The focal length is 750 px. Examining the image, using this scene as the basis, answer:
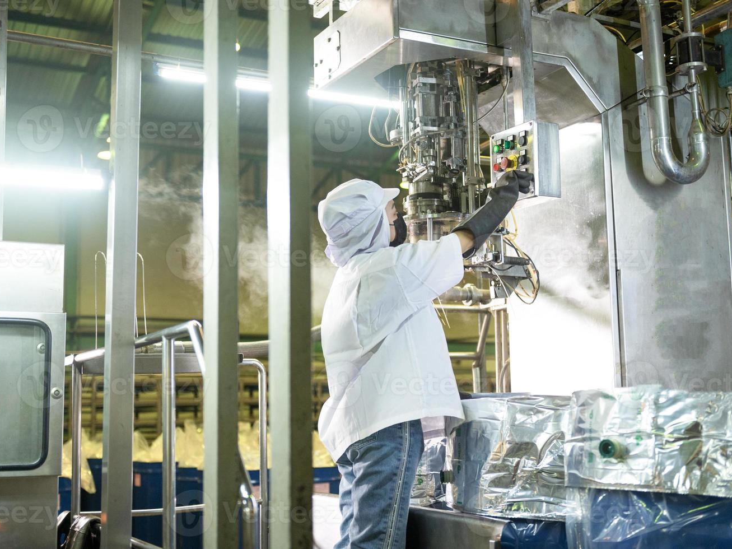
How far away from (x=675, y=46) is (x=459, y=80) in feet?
3.21

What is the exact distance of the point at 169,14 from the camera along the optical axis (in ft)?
27.2

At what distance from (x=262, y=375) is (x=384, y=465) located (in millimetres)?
1268

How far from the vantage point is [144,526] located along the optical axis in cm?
567

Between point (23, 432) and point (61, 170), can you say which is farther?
point (61, 170)

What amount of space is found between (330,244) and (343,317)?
11.3 inches

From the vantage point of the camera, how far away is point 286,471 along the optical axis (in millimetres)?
1268

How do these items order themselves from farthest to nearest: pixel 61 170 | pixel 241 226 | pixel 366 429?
pixel 241 226 > pixel 61 170 > pixel 366 429

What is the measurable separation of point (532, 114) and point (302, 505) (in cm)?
199

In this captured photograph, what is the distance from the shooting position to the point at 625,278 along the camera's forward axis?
2.97 m

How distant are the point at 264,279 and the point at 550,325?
8.27 metres

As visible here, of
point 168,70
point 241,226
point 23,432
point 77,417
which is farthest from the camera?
point 241,226

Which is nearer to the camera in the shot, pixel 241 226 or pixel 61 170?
pixel 61 170

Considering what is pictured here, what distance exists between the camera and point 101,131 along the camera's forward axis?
10.7m

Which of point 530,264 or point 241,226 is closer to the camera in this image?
point 530,264

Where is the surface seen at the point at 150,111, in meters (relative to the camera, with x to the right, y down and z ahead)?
(-3.03, -2.29, 10.60)

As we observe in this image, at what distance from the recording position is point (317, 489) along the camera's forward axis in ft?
21.6

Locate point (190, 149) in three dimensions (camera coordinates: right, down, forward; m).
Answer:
(-2.63, -1.87, 11.33)

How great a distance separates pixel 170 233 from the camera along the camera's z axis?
35.9 ft

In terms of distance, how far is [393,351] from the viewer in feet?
7.72

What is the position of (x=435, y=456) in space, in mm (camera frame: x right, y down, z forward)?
(243, 635, 2621)

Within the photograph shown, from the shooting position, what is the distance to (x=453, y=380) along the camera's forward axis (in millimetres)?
2344

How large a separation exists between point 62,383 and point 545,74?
2.24 m
